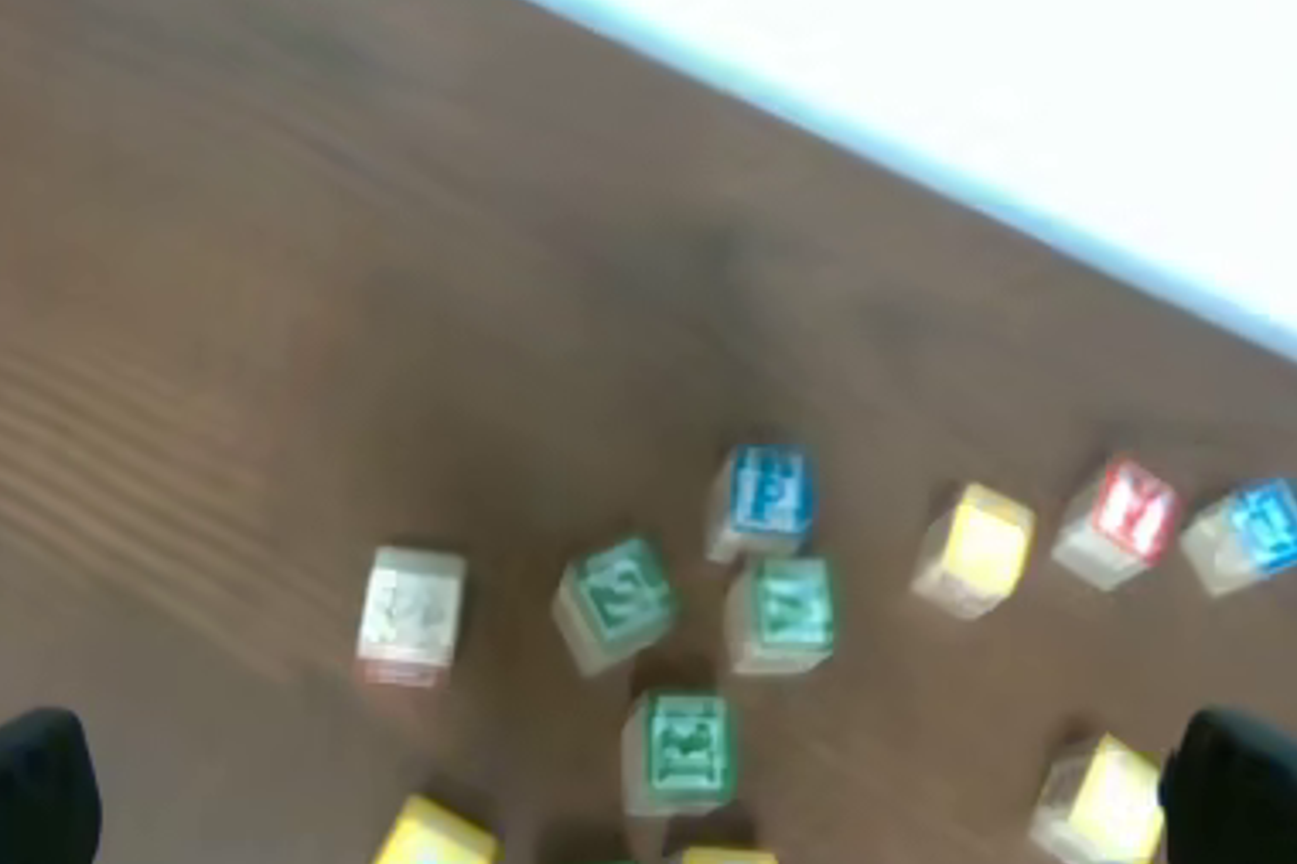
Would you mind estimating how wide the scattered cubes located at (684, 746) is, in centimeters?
3.6

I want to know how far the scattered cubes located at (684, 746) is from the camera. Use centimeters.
36.3

